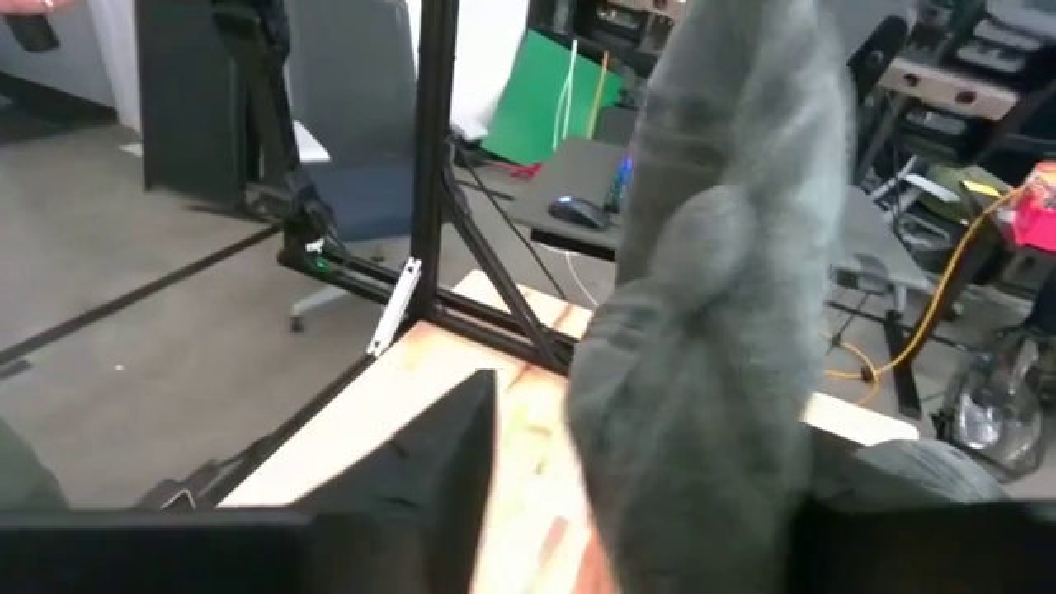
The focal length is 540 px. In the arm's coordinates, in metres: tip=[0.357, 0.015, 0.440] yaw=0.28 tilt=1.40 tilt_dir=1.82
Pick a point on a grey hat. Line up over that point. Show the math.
Grey hat: at (726, 330)
Going straight down, the gripper lands at: (589, 387)
Error right in the image ≈ 0.008 m
Error up in the image ≈ -0.028 m (as if seen from straight overhead; perspective puts the point's pixel above the landing spot)
Image right, in the arm's axes = (cos(yaw), sin(yaw)) = (cos(0.28), sin(0.28)) = (0.961, 0.276)
Image up, in the arm's axes = (-sin(yaw), cos(yaw)) = (-0.276, 0.961)
Move = error right × image right + error up × image up = 0.008 × (0.961, 0.276) + (-0.028) × (-0.276, 0.961) = (0.015, -0.025) m
New position = tip + move = (0.357, 0.015) + (0.015, -0.025) = (0.372, -0.010) m
Length of the move = √(0.015² + (-0.025)²) = 0.029 m
Lined up before the move (within 0.02 m)? 0.029 ≥ 0.02, so no
